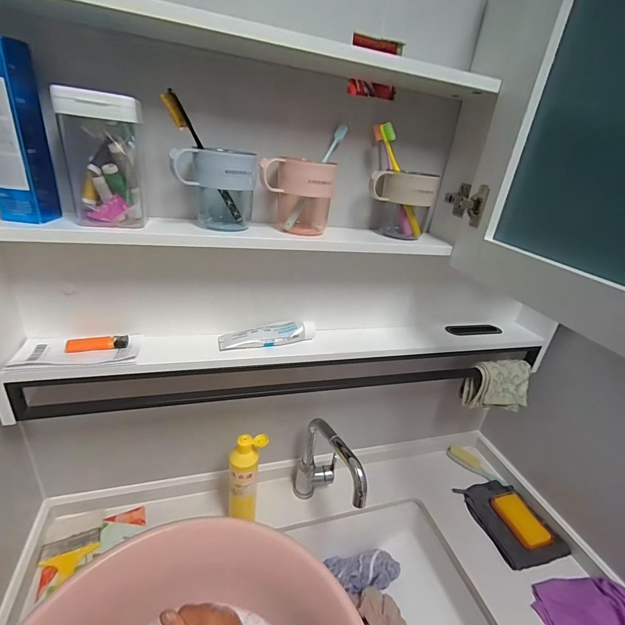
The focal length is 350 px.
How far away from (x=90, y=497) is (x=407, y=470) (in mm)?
748

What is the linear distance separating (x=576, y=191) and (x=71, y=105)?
60.4 centimetres

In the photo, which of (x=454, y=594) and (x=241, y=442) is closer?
(x=241, y=442)

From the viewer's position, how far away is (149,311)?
615mm

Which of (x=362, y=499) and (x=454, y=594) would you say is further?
(x=454, y=594)

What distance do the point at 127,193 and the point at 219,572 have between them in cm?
56.5

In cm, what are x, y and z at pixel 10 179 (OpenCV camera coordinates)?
(-34.0, -15.0, 39.0)

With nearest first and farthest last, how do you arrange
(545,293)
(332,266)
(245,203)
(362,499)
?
(545,293), (245,203), (362,499), (332,266)

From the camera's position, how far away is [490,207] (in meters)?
0.50

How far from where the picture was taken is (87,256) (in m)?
0.55

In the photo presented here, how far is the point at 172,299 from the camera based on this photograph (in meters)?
0.62

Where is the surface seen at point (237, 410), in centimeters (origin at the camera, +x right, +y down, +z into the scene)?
(-18.7, 24.2, 85.9)

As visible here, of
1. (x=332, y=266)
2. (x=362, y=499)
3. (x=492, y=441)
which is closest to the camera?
(x=362, y=499)

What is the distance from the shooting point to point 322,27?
516 millimetres

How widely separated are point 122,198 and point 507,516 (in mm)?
949

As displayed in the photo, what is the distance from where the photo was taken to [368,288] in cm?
71.2

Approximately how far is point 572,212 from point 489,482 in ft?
2.24

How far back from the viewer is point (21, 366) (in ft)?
1.51

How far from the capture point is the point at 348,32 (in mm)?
509

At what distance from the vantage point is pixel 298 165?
18.80 inches

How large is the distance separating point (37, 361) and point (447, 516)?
845 mm

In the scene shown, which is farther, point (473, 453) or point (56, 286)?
point (473, 453)

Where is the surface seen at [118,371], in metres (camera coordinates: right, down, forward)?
(-0.279, 0.084, 0.497)
